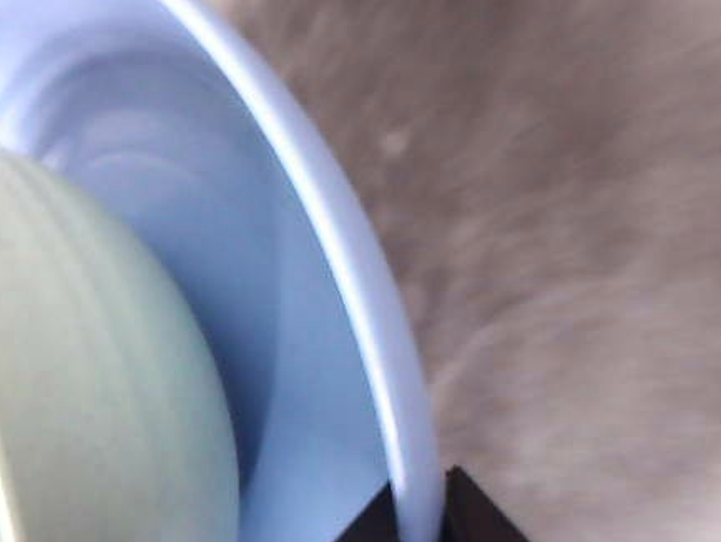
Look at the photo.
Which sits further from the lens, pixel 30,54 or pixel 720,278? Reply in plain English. Probably pixel 30,54.
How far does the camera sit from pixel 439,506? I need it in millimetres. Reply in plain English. Approximately 103 millimeters.
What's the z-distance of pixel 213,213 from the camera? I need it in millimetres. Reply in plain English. 180 millimeters, roughly.
